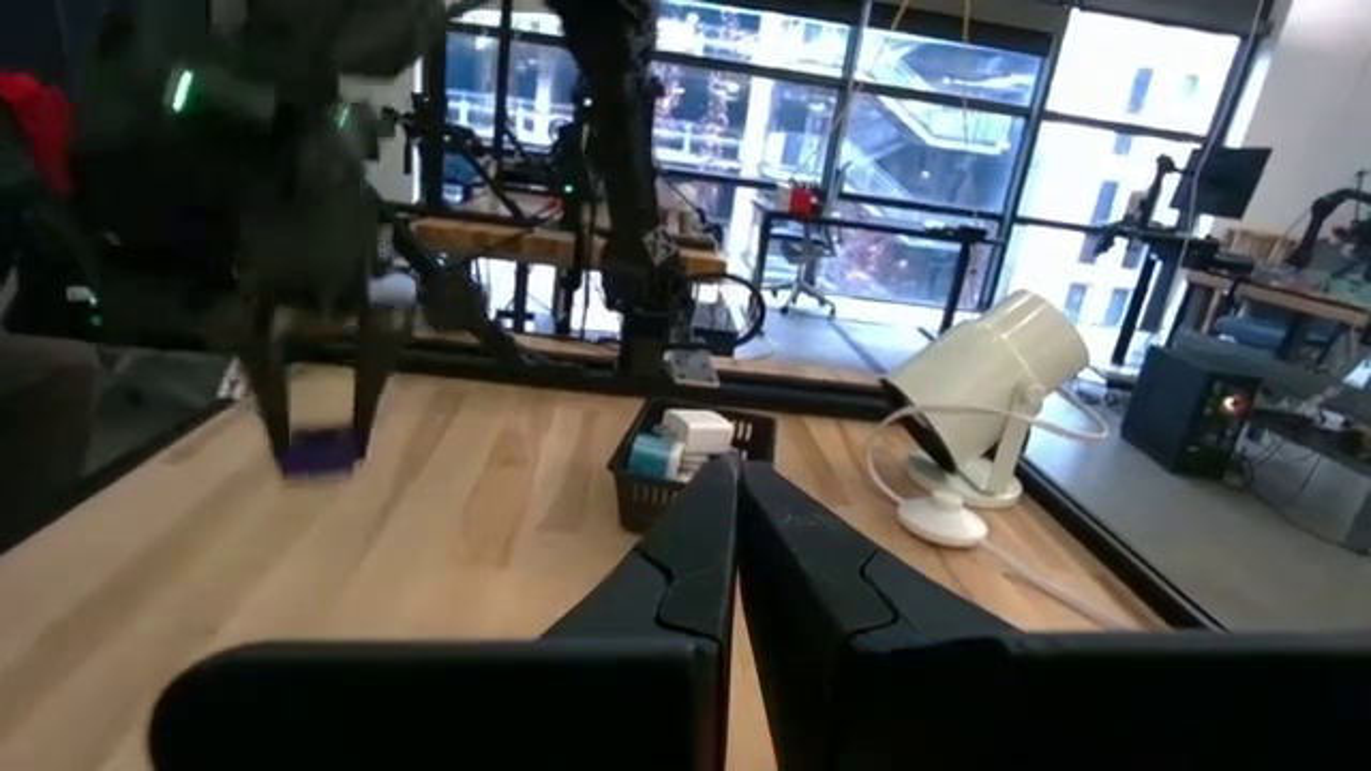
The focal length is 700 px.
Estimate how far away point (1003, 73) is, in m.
3.875
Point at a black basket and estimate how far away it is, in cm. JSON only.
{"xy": [645, 493], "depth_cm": 48.7}
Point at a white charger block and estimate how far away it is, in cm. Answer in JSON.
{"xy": [697, 427], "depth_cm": 54.1}
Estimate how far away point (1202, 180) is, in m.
3.352
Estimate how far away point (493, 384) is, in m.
0.736
